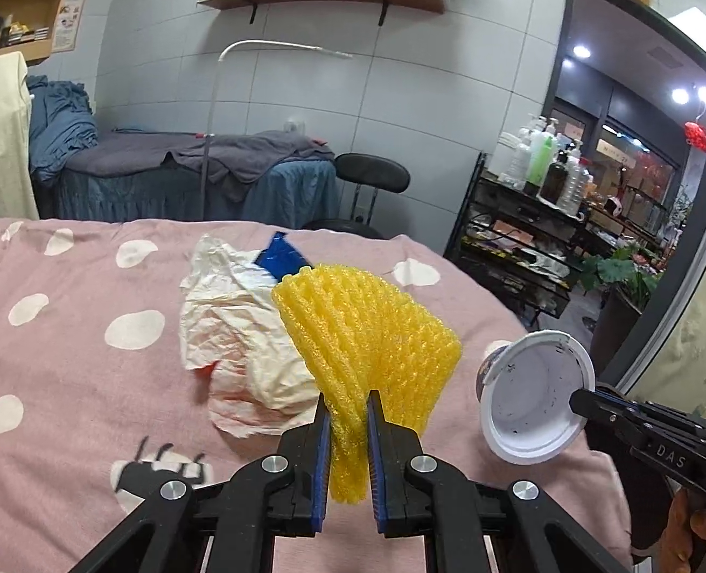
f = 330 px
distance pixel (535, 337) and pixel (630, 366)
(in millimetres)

~1774 mm

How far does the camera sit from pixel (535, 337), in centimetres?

18.5 cm from the camera.

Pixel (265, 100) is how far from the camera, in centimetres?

142.1 cm or so.

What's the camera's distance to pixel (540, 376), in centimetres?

Somewhere near 20.3 cm.

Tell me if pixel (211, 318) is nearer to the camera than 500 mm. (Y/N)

Y

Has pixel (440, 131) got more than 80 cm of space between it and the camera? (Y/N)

Y

